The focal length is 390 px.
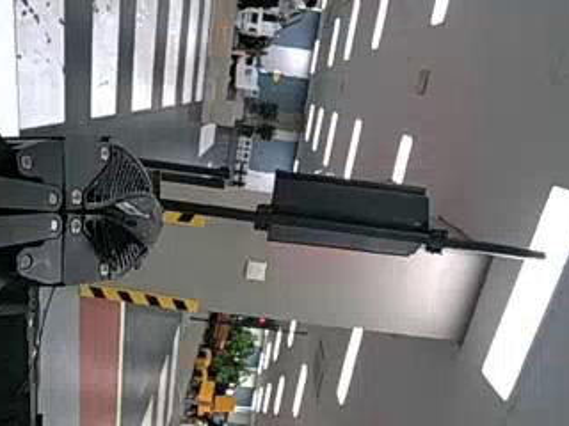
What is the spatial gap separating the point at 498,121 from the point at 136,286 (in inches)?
105.41

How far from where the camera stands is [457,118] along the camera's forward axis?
3205 millimetres

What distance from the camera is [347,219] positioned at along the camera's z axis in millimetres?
1683

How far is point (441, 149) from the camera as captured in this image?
11.168 feet

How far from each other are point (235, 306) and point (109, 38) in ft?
6.210

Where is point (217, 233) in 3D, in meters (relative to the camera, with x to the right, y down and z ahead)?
(-0.416, 0.128, 2.387)

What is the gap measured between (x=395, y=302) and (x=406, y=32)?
3577 millimetres

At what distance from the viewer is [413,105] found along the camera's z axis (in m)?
4.187

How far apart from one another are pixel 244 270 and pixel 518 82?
2150 mm

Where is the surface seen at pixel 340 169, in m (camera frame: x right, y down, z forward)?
(1.024, -0.802, 7.130)

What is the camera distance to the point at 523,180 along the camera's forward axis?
2.346 metres

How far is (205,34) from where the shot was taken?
17.905 ft

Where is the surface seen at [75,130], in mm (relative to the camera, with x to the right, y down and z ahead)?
(-1179, -467, 2121)

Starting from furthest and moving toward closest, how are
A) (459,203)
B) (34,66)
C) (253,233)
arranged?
(459,203), (253,233), (34,66)

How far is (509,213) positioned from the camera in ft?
7.984

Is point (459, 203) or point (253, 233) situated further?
point (459, 203)

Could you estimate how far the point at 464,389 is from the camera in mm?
2620

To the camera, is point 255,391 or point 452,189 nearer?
point 452,189

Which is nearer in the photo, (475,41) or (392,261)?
(392,261)

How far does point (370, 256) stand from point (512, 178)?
3.327 feet

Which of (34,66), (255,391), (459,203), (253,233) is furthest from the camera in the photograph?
(255,391)

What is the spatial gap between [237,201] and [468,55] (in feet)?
7.425

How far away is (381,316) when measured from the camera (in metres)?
2.601
